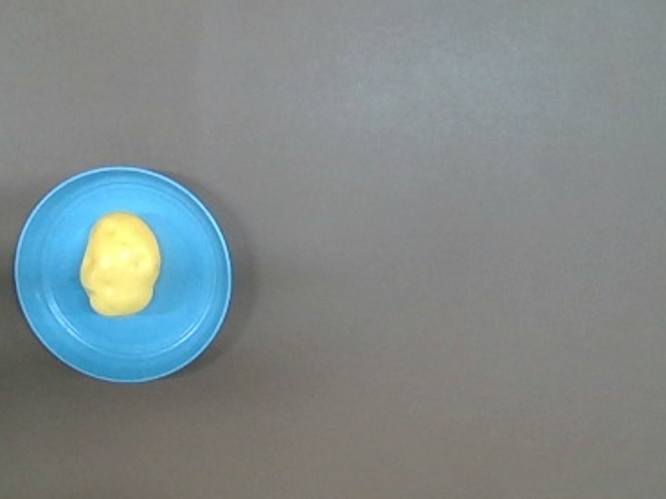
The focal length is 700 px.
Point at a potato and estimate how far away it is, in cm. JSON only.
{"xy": [119, 269], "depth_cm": 59.3}
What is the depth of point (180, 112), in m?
0.628
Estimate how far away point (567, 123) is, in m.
0.619
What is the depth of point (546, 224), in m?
0.633
